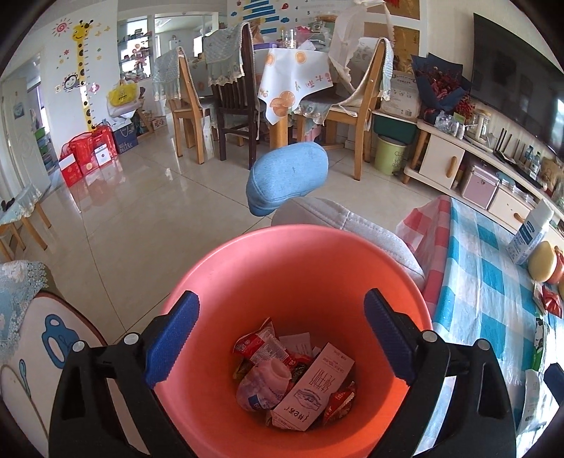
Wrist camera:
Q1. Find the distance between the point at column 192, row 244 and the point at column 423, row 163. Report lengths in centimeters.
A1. 139.8cm.

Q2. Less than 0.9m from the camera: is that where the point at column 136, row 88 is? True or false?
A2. False.

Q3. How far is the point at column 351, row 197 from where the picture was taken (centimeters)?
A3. 117.1cm.

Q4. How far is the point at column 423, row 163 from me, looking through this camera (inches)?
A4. 43.8in.

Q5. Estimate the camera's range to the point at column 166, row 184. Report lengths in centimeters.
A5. 132.6cm.

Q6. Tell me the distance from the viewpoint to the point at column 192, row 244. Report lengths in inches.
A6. 36.0in.

